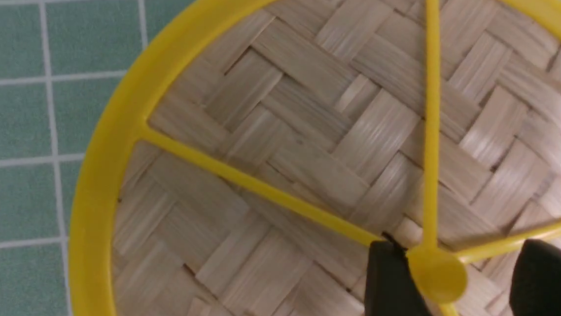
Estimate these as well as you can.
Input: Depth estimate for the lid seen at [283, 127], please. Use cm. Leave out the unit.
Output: 15.5
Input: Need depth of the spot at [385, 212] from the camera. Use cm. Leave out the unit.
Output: 15.1
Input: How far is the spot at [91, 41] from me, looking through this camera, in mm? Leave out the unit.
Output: 234
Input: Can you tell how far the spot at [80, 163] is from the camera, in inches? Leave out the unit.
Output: 9.1
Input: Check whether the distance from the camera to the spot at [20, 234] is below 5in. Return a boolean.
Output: False
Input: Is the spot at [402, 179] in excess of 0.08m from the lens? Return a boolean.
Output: True
